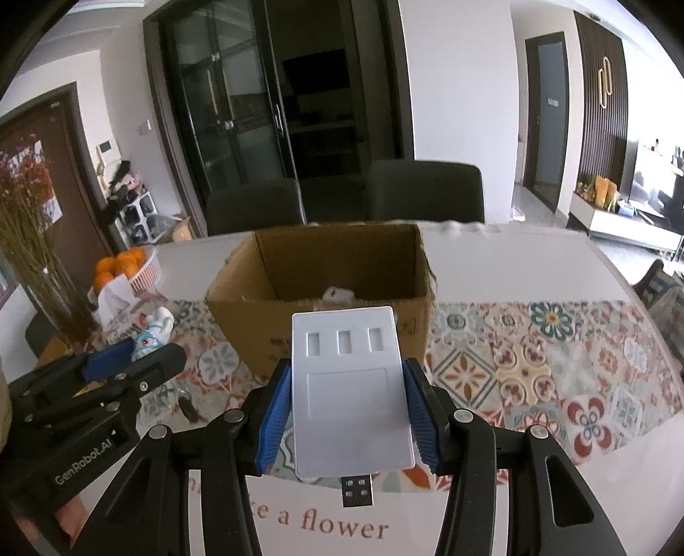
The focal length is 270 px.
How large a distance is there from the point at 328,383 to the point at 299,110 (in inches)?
131.35

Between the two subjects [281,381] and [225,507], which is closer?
[225,507]

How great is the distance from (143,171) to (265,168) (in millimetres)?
1035

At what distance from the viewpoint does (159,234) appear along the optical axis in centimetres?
162.8

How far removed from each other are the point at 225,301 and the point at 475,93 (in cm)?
147.6

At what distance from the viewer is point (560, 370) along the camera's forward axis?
0.900ft

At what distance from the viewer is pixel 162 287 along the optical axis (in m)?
0.600

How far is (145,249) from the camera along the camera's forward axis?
668 millimetres

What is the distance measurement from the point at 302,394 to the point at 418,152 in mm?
1450

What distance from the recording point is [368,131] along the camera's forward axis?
1455 mm

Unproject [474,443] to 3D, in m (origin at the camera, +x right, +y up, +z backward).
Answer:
(0.038, -0.047, -0.059)

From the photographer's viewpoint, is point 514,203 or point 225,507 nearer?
point 225,507

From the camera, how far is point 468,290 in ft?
1.444

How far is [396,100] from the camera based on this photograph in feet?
3.956

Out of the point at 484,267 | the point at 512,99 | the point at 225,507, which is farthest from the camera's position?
the point at 512,99

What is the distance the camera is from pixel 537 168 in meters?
2.697

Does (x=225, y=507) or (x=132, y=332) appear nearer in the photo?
(x=225, y=507)

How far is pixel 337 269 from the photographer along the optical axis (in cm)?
39.4

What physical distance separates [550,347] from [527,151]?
11.956 ft

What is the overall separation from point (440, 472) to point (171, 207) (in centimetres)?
220.9

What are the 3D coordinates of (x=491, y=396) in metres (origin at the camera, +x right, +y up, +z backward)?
(0.191, -0.148, -0.278)

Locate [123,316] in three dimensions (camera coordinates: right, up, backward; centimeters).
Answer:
(-44.9, -6.9, -40.7)

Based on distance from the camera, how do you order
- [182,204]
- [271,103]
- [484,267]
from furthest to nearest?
[182,204] → [271,103] → [484,267]
